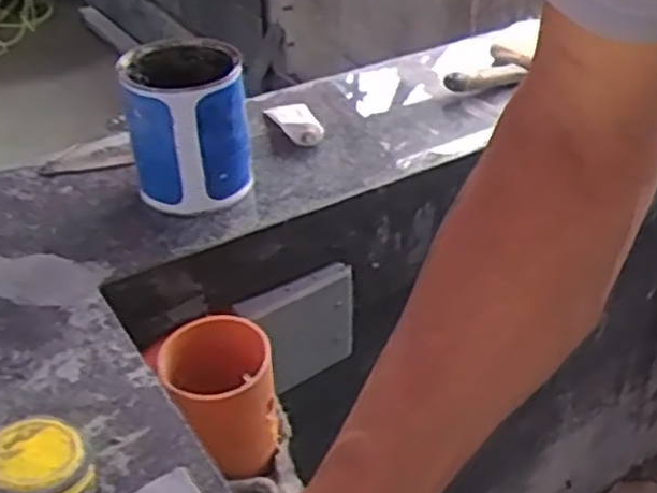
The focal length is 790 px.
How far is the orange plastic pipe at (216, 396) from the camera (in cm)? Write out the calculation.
Opposite edges: (226, 314), (227, 479)
Physical size ≈ 12.6 cm
Size in pixels = √((227 - 226)² + (479 - 314)²) = 165 px
Distance from the camera = focal length × physical size / size in pixels = 790 × 12.6 / 165 = 60.3 cm
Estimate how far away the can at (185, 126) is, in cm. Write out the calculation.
Opposite edges: (188, 40), (188, 215)
Physical size ≈ 15.4 cm
Size in pixels = 215 - 40 = 175 px
Distance from the camera = focal length × physical size / size in pixels = 790 × 15.4 / 175 = 69.5 cm
